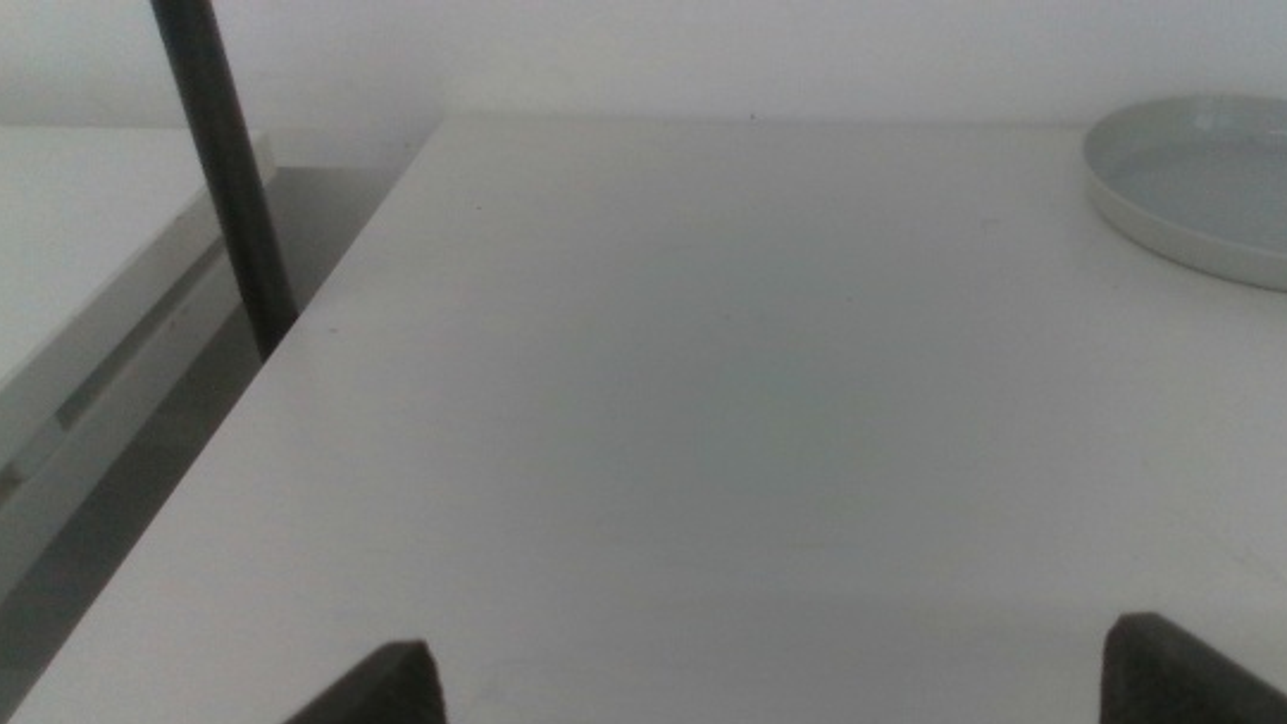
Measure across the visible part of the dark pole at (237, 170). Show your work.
True size ≈ 2.0 cm
Edges: (205, 181), (259, 164)
Apparent size = √((259 − 205)² + (181 − 164)²) = 57 px
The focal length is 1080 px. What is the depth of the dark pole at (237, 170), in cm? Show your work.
Depth = focal length × true size ÷ apparent size = 1080 × 2.0 ÷ 57 = 37.9 cm
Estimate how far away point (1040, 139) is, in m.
0.590
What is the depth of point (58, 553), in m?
0.441
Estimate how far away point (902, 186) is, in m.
0.540
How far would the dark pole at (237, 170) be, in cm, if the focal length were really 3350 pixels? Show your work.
Depth = focal length × true size ÷ apparent size = 3350 × 2.0 ÷ 57 = 117.5 cm
